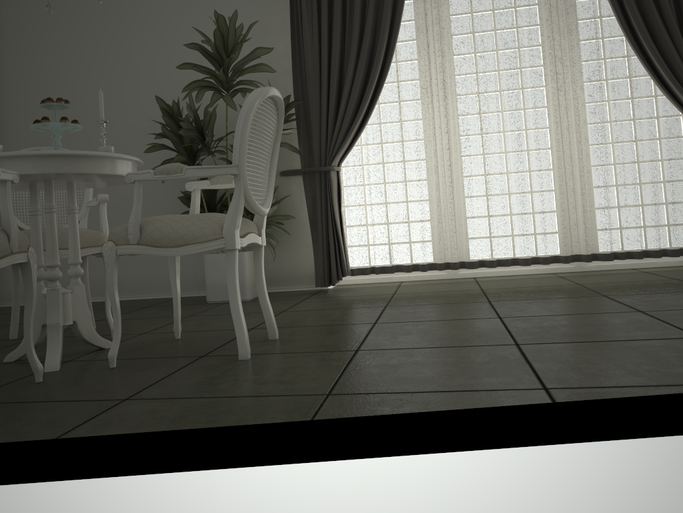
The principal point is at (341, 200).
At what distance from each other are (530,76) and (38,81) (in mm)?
4200

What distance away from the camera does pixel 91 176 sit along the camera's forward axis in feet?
7.79

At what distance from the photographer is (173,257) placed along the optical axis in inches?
109

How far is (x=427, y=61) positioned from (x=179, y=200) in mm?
2344

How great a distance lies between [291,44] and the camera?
15.2 feet

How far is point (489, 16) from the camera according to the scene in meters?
4.54

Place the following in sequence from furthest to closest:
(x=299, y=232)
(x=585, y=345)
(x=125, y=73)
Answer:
(x=125, y=73), (x=299, y=232), (x=585, y=345)

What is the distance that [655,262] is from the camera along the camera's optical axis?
456 cm

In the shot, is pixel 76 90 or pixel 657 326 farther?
pixel 76 90

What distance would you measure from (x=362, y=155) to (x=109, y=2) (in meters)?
2.63

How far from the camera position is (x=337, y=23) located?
14.9 ft

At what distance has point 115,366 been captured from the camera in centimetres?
222

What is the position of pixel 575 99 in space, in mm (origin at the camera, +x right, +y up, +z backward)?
(1741, 750, -4385)

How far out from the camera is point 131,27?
5.11 m

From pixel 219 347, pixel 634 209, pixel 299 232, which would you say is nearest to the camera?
pixel 219 347

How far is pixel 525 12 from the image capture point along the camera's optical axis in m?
4.47

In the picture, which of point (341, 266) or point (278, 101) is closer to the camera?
point (278, 101)

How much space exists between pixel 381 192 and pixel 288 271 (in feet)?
3.27

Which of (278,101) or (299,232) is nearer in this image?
(278,101)

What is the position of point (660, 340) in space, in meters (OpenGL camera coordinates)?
(1.10, -0.48, -2.03)

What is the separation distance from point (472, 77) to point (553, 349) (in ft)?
9.80

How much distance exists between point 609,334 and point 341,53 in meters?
3.13

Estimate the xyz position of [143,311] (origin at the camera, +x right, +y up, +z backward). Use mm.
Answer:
(-1354, -758, -4032)
